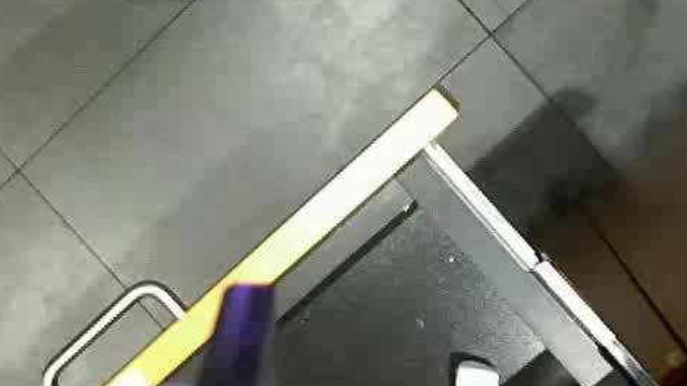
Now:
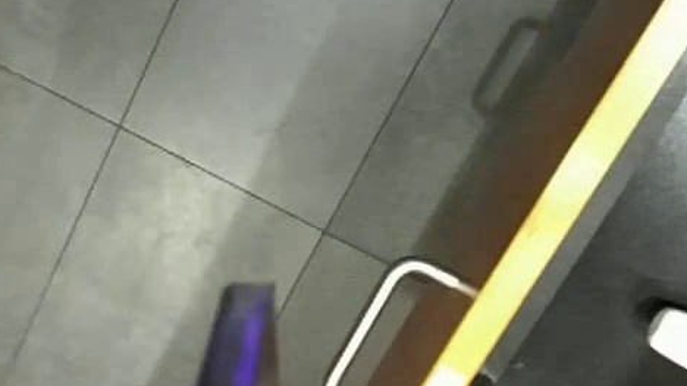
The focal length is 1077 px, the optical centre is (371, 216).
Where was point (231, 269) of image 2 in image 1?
[68, 334]
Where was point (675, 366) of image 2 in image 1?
out of view
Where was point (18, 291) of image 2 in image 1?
out of view
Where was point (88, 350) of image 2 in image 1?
out of view
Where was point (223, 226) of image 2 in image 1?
[75, 293]
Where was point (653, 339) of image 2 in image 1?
out of view
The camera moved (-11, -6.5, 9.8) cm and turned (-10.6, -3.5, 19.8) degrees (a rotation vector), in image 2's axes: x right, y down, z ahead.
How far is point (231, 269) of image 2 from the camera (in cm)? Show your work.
Match in image 1: (68, 334)
Lens distortion: small
Corrected for the turn = (68, 334) rotated by (10.6, 3.5, -19.8) degrees = (162, 220)
Shift in x = 162 - 231 = -69 px
Pixels from centre = 162 - 371 = -209 px
Depth = (focal length · move right - pixels from centre · move ahead) / shift = (1077 · (-11) - (-209) · 9.8) / (-69) = (-11847 - (-2048.2)) / (-69) = -9798.8 / (-69) = 142.0 cm
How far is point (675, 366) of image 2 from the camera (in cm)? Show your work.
Match in image 1: out of view, so can't triangulate
Depth ≈ 58.6 cm
